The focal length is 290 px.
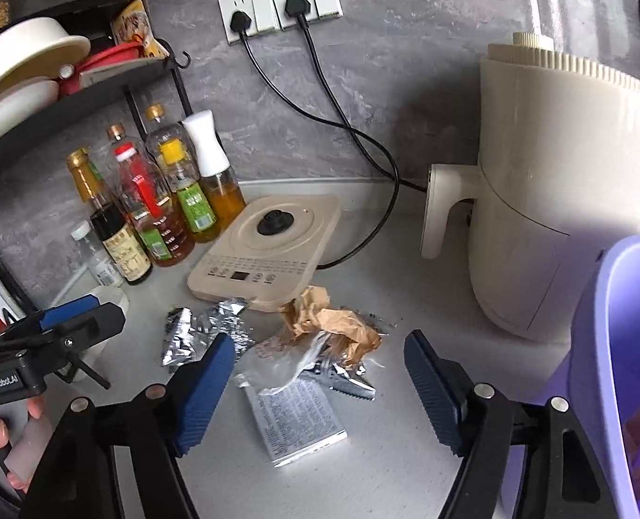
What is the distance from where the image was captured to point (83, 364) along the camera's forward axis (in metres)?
0.24

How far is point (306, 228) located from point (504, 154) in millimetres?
277

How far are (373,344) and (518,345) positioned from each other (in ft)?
0.51

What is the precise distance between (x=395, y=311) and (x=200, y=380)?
0.25 metres

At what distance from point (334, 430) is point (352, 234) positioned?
0.28 m

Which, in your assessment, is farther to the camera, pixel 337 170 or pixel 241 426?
pixel 337 170

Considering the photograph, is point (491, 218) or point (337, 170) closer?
point (491, 218)

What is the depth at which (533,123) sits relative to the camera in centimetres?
13.0

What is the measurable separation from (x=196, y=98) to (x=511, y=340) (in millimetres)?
574

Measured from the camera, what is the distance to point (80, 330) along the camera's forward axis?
10.6 centimetres

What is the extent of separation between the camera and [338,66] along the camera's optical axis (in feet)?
1.06

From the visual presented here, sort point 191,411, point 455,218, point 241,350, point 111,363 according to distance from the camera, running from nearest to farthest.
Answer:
1. point 191,411
2. point 241,350
3. point 111,363
4. point 455,218

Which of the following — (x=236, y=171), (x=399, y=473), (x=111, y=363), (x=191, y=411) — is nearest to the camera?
(x=191, y=411)

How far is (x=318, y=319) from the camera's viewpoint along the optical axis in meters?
0.20

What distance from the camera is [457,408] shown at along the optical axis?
67mm

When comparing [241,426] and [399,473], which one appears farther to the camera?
[241,426]

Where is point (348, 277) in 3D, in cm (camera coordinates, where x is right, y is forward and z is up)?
(3.5, 35.0, -2.2)

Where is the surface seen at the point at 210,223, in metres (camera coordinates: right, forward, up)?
(-0.186, 0.463, 0.062)

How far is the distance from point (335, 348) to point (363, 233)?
0.22m

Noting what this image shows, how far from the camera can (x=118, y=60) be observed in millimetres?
258

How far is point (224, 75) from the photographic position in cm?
37.4

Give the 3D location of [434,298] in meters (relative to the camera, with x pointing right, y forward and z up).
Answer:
(0.126, 0.299, -0.043)

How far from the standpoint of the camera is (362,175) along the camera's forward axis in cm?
43.1
